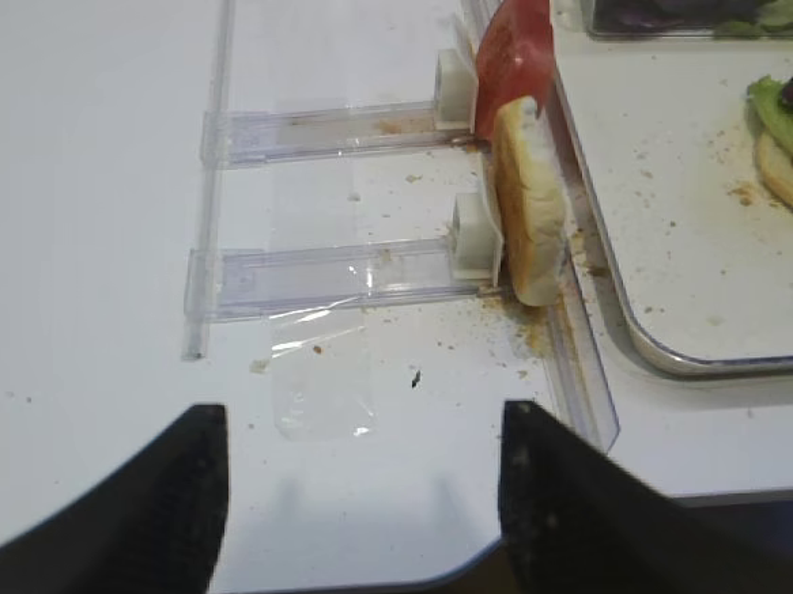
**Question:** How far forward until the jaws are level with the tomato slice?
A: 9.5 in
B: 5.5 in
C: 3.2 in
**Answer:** A: 9.5 in

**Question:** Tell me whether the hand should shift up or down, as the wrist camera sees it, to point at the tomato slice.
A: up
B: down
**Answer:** A: up

